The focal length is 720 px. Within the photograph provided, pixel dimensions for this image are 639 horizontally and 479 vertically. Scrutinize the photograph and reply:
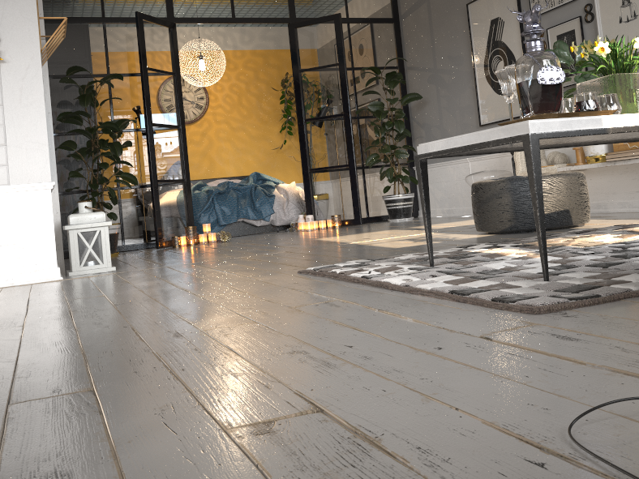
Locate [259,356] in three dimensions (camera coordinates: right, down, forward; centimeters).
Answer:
(-13, 26, 162)

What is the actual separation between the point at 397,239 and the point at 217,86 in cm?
610

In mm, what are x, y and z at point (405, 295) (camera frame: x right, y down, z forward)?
(272, 176, 2305)

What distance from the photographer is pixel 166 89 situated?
719cm

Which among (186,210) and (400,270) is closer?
(400,270)

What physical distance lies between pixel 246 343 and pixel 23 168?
307cm

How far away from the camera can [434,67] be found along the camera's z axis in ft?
25.3

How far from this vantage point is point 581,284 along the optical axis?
2030 mm

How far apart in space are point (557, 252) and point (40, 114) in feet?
10.3

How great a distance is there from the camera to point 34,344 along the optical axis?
212 cm

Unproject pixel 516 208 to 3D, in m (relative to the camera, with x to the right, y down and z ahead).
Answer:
(1.19, -0.19, 4.31)

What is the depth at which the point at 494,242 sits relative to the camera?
3.66 meters

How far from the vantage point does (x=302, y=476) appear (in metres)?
0.90

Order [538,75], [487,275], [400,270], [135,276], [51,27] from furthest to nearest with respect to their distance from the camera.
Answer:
[51,27], [135,276], [400,270], [487,275], [538,75]

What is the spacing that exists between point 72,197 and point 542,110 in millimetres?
5739

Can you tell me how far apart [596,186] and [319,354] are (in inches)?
185

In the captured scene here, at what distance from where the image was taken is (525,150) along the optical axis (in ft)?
7.14

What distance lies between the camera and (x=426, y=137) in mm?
8060

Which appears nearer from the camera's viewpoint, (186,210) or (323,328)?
(323,328)

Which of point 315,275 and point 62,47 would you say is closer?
point 315,275

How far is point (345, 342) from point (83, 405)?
59 cm

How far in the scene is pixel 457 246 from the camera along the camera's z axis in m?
3.89

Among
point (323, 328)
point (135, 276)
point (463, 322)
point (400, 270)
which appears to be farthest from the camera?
point (135, 276)
